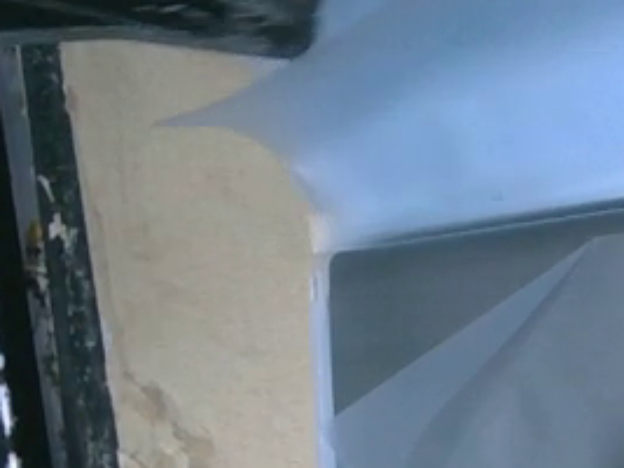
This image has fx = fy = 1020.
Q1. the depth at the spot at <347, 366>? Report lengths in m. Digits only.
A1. 0.203

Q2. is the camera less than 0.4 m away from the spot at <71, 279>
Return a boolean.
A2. true

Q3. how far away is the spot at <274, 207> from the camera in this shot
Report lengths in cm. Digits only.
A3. 23.8

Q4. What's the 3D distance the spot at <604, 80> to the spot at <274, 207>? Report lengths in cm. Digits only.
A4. 8.5

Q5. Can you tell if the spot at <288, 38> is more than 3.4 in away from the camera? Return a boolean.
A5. true

